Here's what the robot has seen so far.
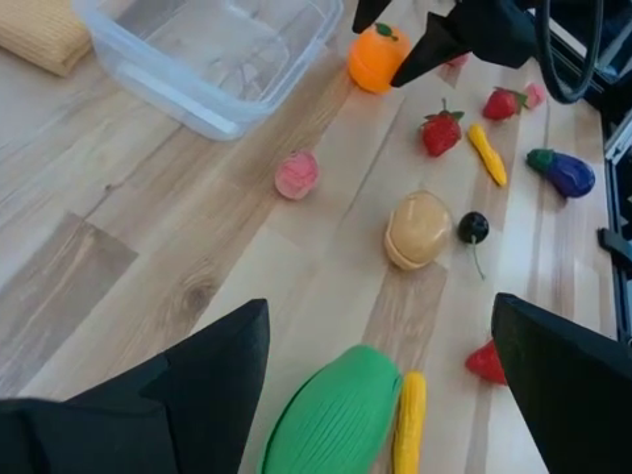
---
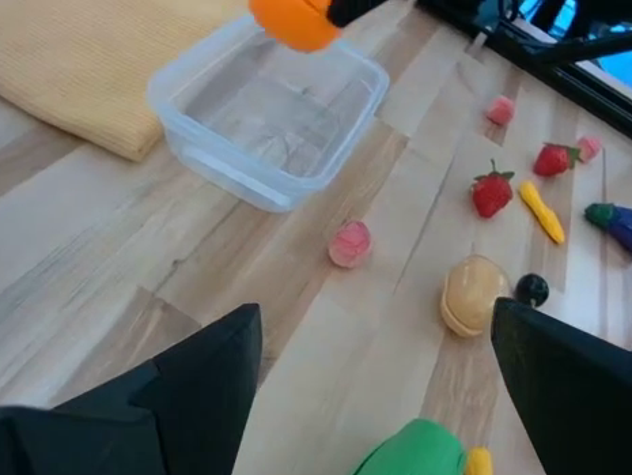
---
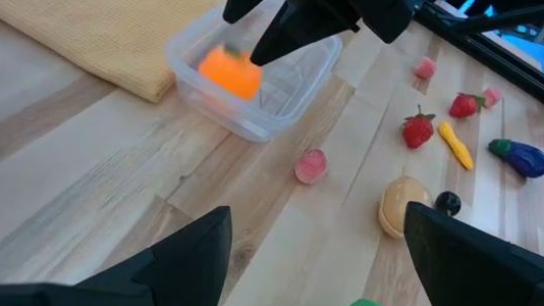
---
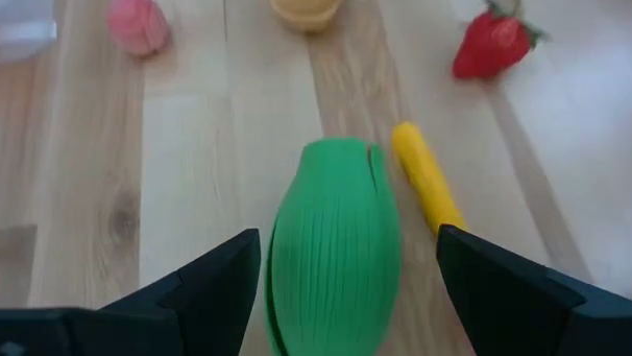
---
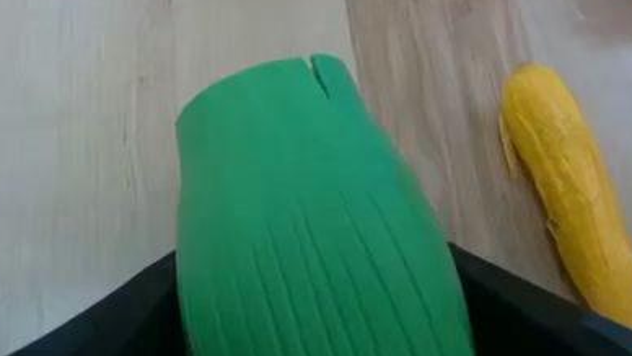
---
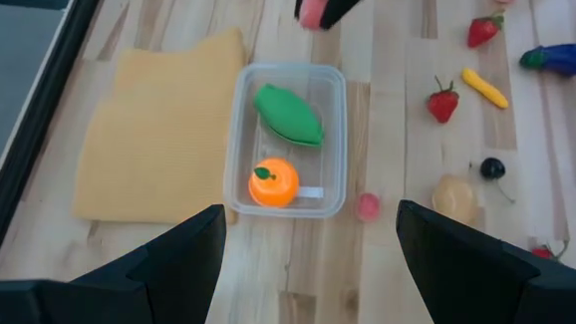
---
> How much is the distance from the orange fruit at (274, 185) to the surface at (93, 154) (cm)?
21
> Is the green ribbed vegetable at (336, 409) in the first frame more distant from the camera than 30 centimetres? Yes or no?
No.
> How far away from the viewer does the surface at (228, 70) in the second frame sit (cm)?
34
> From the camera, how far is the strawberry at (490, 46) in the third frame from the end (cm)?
17
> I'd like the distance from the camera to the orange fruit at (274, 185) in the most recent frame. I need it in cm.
33
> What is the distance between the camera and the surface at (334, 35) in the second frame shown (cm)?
22
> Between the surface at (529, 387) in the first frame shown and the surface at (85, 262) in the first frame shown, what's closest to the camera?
surface at (529, 387) in the first frame shown
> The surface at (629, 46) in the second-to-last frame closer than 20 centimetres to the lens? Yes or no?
Yes.
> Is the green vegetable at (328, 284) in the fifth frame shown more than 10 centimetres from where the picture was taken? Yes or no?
No.
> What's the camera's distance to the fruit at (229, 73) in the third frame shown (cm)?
28
